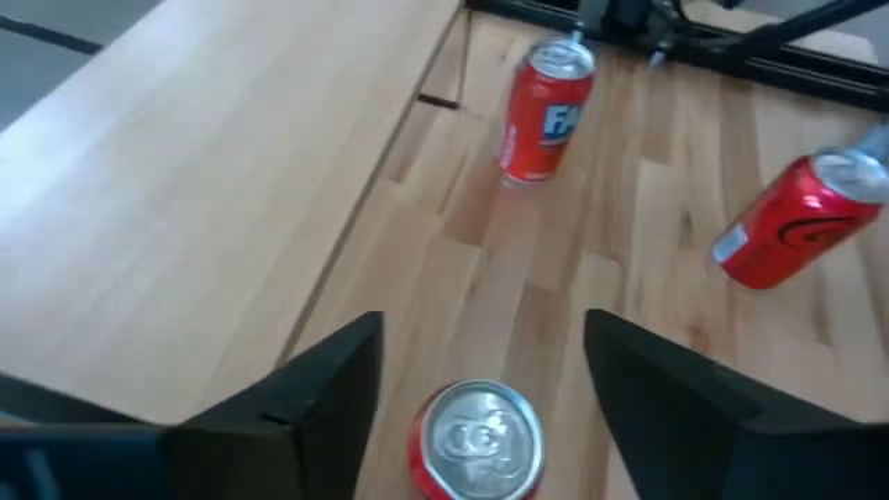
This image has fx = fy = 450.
Does the red can at [557, 68] fail to be nearer the camera than the soda can at [477, 435]?
Yes
Once the picture is rotated 180 degrees, which would have the smaller top-origin y pixel value, the red can at [557, 68] or the soda can at [477, 435]?
The soda can
Leaving out the nearer of the red can at [557, 68] and the soda can at [477, 435] to the camera, is the red can at [557, 68] the one left?
Yes
